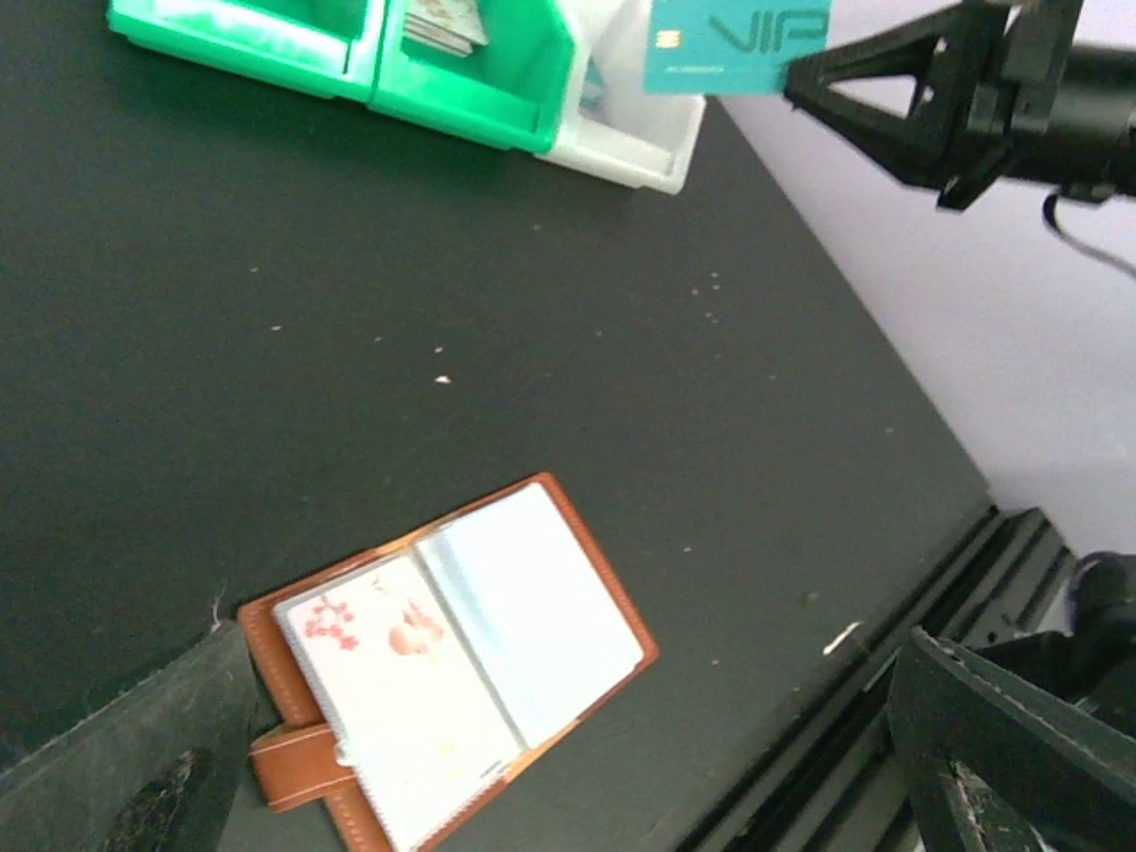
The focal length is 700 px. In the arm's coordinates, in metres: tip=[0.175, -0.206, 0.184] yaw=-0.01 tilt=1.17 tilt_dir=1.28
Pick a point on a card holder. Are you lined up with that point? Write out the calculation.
Card holder: pixel (297, 767)
Spot straight below the gripper: (272, 813)
Gap right in the picture ~ 0.004 m
Gap up in the picture ~ 0.013 m
Picture right, in the arm's axes = (cos(yaw), sin(yaw)) = (cos(-0.01), sin(-0.01)) = (1.000, -0.010)
Picture up, in the arm's axes = (-sin(yaw), cos(yaw)) = (0.010, 1.000)
Move = gap right * picture right + gap up * picture up = 0.004 * (1.000, -0.010) + 0.013 * (0.010, 1.000) = (0.004, 0.013) m
Goal = tip + move = (0.175, -0.206) + (0.004, 0.013) = (0.179, -0.193) m
Length of the move = sqrt(0.004**2 + 0.013**2) = 0.014 m
Lined up (within 0.02 m)? 0.014 < 0.02, so yes
